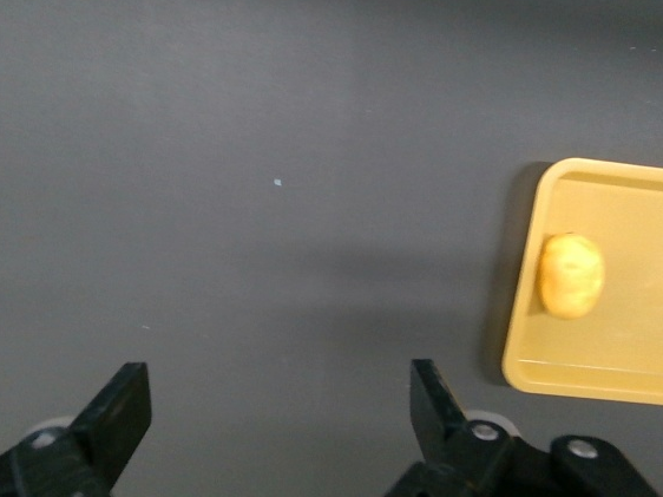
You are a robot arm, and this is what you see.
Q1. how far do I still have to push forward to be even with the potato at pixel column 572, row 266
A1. approximately 12.1 inches

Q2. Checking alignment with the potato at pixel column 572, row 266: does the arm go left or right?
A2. right

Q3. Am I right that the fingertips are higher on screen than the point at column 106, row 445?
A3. yes

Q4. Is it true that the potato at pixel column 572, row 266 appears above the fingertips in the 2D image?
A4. yes

